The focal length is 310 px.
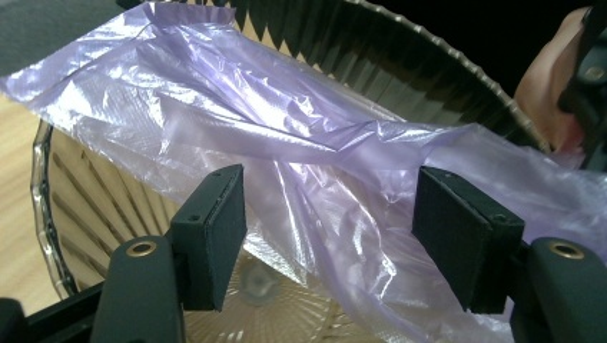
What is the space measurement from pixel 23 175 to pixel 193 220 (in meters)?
0.363

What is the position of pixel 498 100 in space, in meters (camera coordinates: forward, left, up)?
(0.178, -0.114, 0.041)

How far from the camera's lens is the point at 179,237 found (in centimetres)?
6.6

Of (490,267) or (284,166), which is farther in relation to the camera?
(284,166)

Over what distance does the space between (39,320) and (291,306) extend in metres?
0.282

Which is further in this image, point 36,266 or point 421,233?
point 36,266

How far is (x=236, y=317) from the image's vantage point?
0.293 metres

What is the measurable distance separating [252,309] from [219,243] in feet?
0.850

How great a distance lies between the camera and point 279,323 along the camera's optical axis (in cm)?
30.1

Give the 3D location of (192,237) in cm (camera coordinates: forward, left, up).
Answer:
(6.6, 2.3, -1.4)

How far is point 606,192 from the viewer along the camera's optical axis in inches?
4.19

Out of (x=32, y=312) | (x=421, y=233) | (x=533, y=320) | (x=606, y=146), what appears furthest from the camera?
(x=32, y=312)

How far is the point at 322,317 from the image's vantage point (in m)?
0.313

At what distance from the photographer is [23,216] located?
297 mm

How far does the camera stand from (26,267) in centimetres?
27.6

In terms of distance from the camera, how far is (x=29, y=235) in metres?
0.290

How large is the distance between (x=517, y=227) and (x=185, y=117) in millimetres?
119
